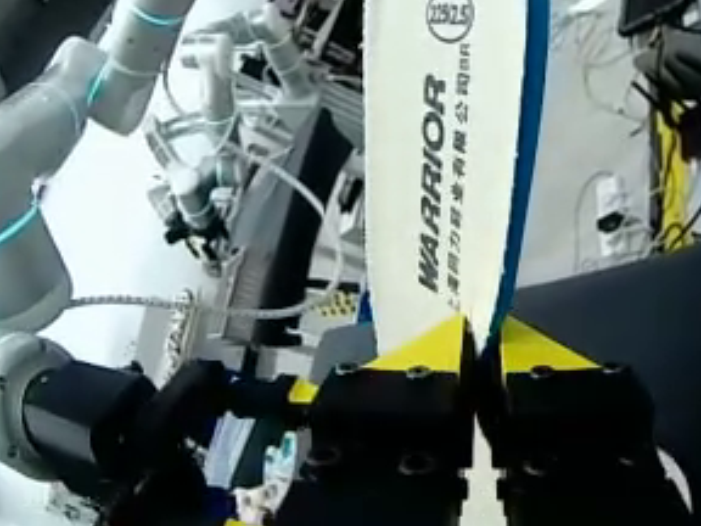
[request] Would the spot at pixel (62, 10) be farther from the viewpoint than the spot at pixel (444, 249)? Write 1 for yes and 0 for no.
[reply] 1
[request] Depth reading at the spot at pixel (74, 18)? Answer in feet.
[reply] 12.7 ft, roughly.
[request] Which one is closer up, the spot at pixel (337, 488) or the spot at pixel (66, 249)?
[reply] The spot at pixel (337, 488).
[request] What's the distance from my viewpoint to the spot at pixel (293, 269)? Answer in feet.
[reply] The spot at pixel (293, 269) sits about 4.5 ft away.
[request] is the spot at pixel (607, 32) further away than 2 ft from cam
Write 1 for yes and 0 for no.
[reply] 1
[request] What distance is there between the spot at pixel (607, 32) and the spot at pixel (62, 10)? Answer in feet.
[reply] My estimate is 14.7 ft.
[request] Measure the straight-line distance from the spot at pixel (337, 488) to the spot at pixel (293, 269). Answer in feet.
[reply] Close to 4.3 ft.
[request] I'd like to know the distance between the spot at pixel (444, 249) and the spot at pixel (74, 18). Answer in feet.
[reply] Close to 16.4 ft.
